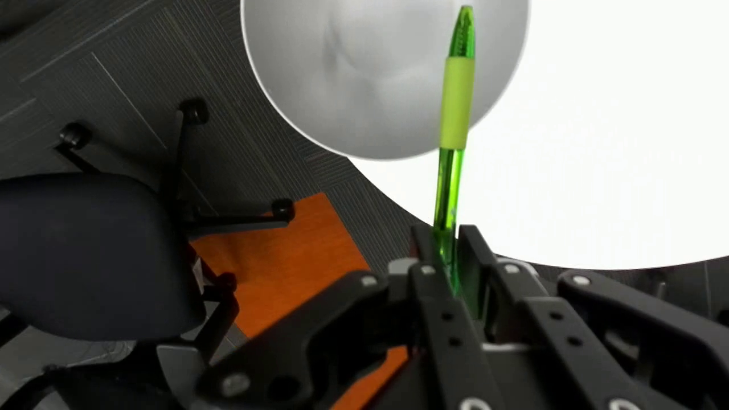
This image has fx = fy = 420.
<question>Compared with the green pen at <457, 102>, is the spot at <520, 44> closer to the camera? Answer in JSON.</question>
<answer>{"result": false}</answer>
